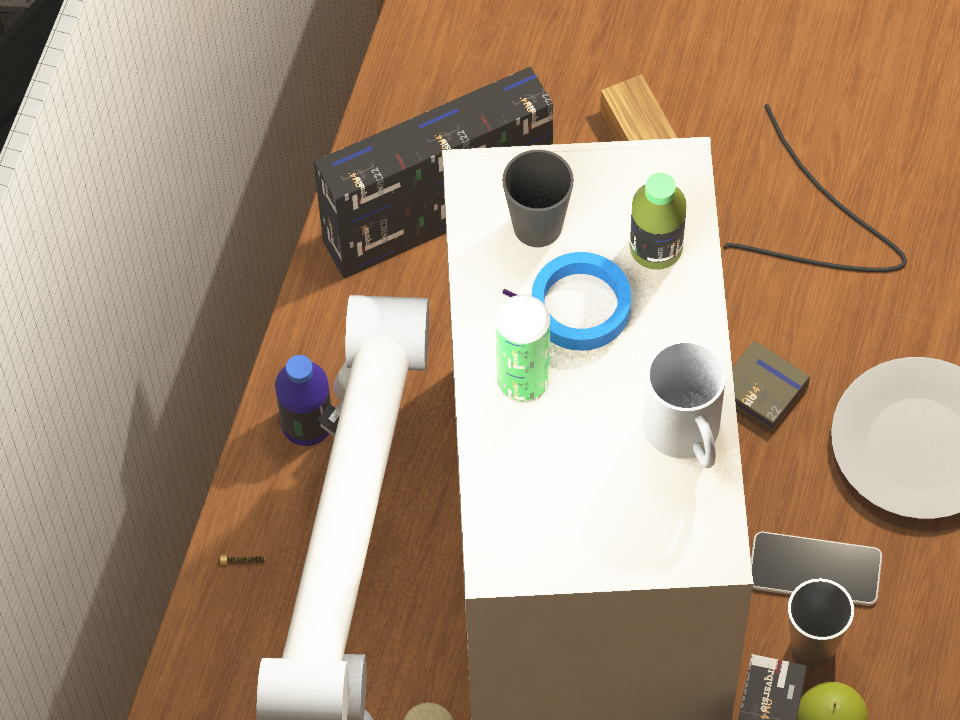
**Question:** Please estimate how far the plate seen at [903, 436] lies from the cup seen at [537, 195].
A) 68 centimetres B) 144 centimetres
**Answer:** A) 68 centimetres

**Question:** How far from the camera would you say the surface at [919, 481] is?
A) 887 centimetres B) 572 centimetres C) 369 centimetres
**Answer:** C) 369 centimetres

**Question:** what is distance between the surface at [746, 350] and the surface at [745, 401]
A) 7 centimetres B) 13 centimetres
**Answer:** A) 7 centimetres

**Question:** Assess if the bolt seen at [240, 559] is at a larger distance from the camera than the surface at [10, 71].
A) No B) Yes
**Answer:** A) No

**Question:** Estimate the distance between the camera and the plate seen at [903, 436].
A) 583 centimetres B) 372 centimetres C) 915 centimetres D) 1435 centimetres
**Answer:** B) 372 centimetres

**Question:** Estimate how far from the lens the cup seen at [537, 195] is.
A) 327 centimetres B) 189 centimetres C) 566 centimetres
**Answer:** A) 327 centimetres

